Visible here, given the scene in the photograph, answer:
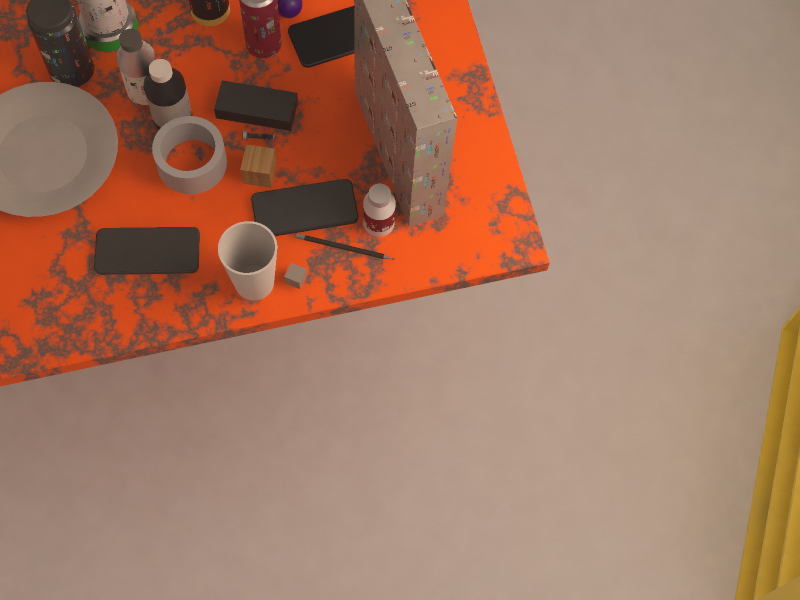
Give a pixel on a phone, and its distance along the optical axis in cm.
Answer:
[147,250], 173.2 cm

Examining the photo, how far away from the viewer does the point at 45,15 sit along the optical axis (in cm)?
170.2

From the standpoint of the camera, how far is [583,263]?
2593 mm

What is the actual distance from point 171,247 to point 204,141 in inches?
6.85

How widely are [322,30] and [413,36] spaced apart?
34.5cm

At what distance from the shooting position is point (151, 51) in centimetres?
173.8

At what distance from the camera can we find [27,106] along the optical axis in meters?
1.81

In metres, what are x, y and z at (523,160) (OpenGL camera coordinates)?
(0.263, 0.297, -2.681)

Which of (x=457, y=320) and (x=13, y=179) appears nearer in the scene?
(x=13, y=179)

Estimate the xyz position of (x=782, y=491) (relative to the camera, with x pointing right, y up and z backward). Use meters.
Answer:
(0.690, -0.345, -2.270)

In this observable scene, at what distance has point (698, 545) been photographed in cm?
237.6

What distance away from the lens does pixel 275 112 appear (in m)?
1.80

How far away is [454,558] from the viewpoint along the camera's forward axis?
235.3 cm

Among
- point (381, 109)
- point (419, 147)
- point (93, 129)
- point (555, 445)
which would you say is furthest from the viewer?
point (555, 445)

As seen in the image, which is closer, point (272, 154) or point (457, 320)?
point (272, 154)

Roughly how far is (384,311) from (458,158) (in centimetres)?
77.2

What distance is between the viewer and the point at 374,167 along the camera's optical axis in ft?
5.91

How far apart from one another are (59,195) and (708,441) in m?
1.35
